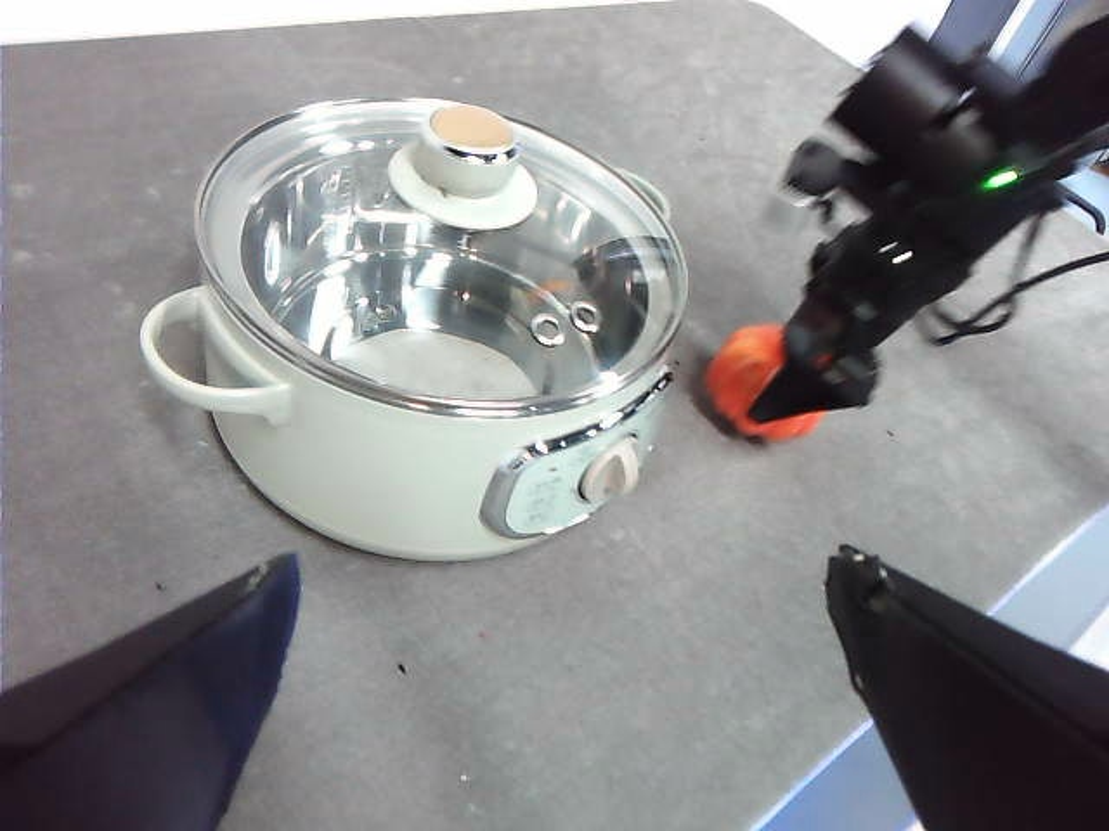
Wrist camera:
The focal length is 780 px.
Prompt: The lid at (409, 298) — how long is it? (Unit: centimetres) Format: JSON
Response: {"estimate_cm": 23.7}

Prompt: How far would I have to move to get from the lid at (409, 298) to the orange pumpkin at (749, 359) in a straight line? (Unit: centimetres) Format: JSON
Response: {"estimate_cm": 22.2}

